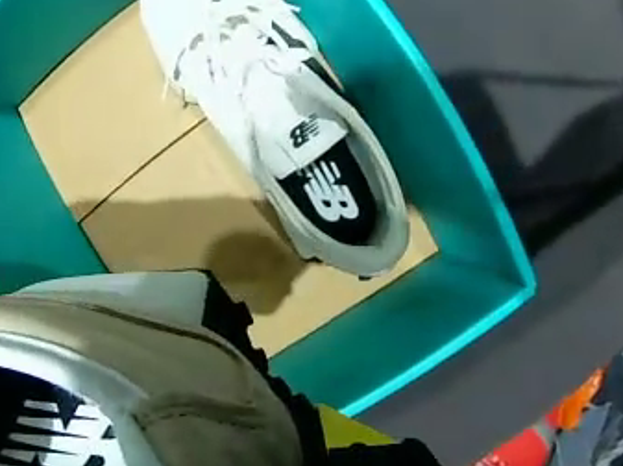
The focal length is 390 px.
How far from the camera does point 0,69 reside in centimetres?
23.1

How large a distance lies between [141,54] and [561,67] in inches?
16.37

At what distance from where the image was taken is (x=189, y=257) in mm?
335

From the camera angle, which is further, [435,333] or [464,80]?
[464,80]

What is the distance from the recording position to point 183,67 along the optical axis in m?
0.238

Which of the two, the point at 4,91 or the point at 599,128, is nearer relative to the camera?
the point at 4,91

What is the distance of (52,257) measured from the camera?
26.5 centimetres

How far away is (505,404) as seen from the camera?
15.29 inches

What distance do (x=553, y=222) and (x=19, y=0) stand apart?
0.513m

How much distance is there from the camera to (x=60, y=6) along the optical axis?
0.225 meters

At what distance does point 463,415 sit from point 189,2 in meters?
0.473

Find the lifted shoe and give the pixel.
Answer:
[37,431]

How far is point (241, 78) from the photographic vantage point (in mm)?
224

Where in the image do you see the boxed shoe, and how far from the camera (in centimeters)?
(270, 100), 22.6 centimeters

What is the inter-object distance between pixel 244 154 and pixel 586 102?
0.371 metres

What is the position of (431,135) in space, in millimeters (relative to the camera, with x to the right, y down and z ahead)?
(73, -60, 226)

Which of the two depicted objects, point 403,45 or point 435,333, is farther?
point 435,333

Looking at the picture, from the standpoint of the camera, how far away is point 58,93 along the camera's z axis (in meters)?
0.301

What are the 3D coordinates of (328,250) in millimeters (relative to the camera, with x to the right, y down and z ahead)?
(10, 11, 241)
